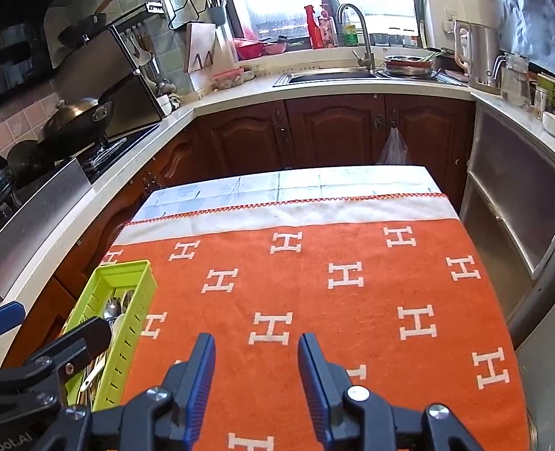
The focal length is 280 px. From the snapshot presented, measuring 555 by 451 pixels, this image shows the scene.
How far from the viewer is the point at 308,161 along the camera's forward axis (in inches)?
42.97

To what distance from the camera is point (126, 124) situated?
0.965 meters

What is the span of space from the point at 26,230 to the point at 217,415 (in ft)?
1.614

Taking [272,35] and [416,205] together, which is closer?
[416,205]

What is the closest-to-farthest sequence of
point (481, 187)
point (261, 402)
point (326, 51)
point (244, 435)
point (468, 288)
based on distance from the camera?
point (244, 435) < point (261, 402) < point (468, 288) < point (481, 187) < point (326, 51)

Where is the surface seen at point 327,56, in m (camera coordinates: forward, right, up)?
(1.265, 0.273, 0.904)

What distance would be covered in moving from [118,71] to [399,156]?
1.080 meters

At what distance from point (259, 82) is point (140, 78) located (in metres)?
0.572

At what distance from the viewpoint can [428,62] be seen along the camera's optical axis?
0.916 m

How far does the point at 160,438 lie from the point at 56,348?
7.1cm

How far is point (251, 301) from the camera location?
348mm

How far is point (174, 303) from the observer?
366mm

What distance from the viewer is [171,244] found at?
0.476 m

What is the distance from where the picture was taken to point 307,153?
1.069 metres

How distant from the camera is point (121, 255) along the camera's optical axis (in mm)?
483

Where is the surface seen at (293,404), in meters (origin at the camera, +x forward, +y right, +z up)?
(0.234, 0.019, -0.175)

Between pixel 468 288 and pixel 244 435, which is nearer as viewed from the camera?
pixel 244 435

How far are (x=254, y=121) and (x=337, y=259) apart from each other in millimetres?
795

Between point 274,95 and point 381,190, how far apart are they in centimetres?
63.0

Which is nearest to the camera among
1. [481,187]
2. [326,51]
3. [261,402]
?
[261,402]

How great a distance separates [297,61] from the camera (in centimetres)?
130.7

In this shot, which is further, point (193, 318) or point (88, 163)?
point (88, 163)

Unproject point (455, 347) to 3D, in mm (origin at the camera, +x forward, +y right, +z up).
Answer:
(245, 204, -126)
